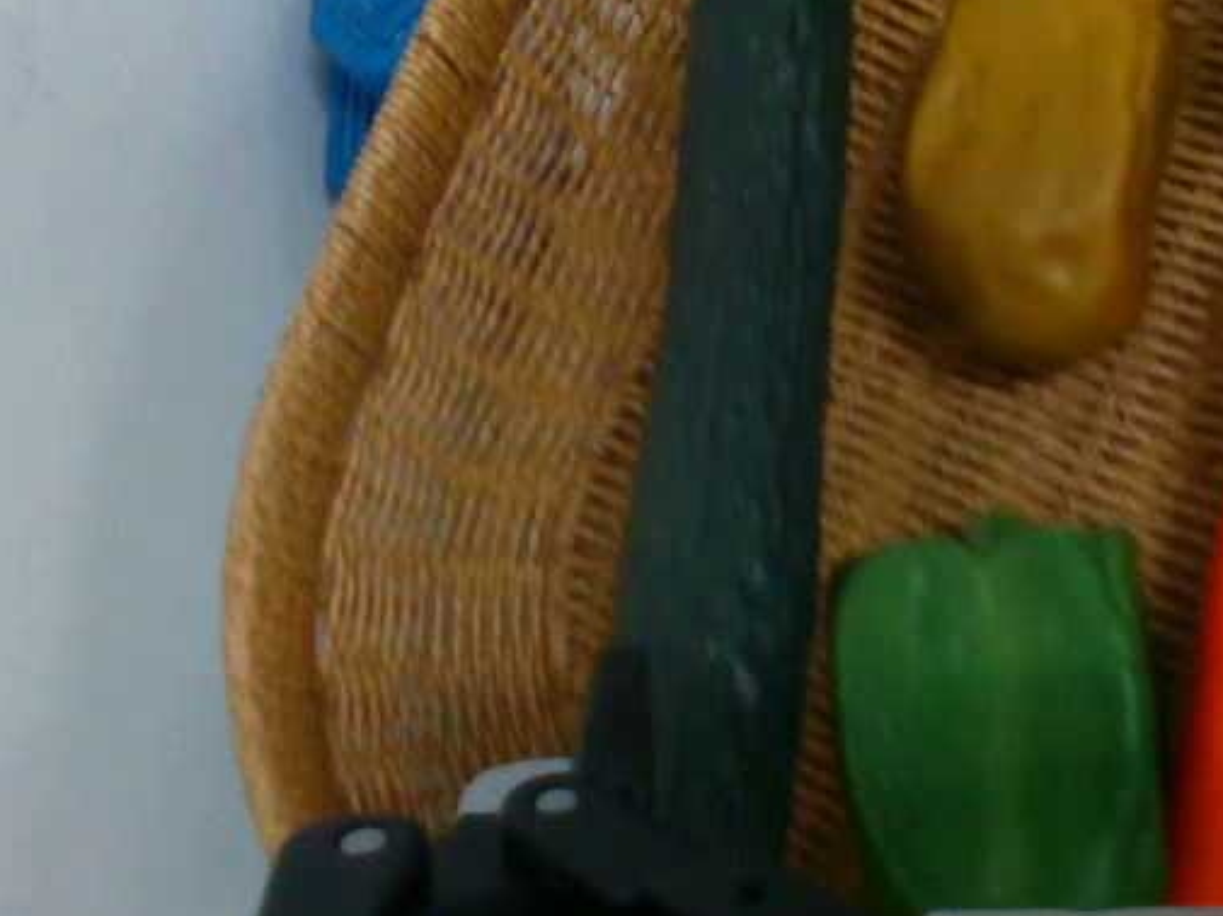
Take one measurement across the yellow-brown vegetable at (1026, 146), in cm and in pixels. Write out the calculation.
Real span ≈ 5.5 cm
Edge pixels: (909, 130), (1160, 166)
Apparent span = √((1160 − 909)² + (166 − 130)²) = 254 px
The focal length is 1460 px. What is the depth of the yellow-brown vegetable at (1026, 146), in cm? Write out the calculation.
Depth = focal length × real span / apparent span = 1460 × 5.5 / 254 = 31.6 cm
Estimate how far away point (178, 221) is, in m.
0.512
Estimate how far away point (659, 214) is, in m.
0.385
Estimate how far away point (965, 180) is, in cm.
31.9
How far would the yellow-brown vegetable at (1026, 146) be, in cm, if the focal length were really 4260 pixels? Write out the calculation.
Depth = focal length × real span / apparent span = 4260 × 5.5 / 254 = 92.2 cm
